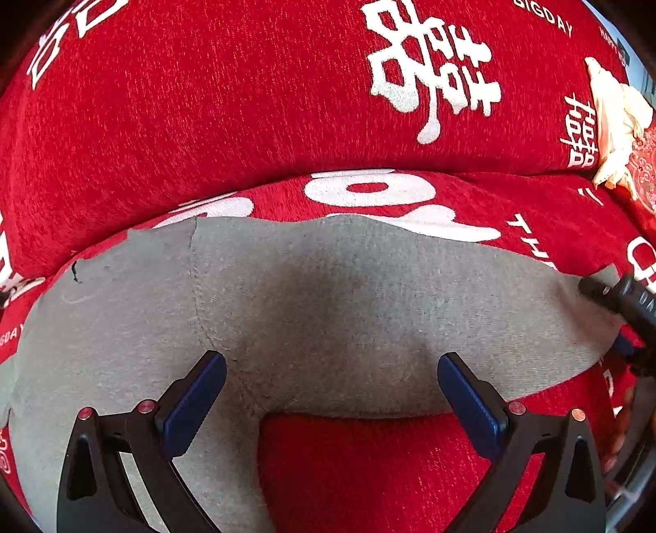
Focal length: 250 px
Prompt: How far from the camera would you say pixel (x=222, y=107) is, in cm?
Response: It's about 17.4 centimetres away.

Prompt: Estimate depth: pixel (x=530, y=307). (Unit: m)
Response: 0.149 metres, roughly.

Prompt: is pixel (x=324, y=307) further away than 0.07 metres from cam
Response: Yes.

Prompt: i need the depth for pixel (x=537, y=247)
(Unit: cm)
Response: Roughly 22.0 centimetres.

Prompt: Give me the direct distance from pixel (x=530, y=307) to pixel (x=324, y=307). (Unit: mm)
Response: The distance is about 158 millimetres.

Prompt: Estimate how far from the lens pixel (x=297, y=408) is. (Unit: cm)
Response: Pixel (x=297, y=408) sits about 11.8 centimetres away.

